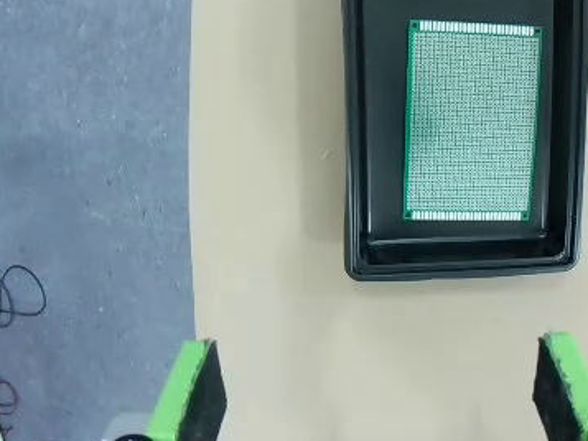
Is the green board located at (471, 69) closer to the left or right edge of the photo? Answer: Right
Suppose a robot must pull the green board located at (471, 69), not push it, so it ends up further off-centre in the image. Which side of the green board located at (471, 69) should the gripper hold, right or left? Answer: Right
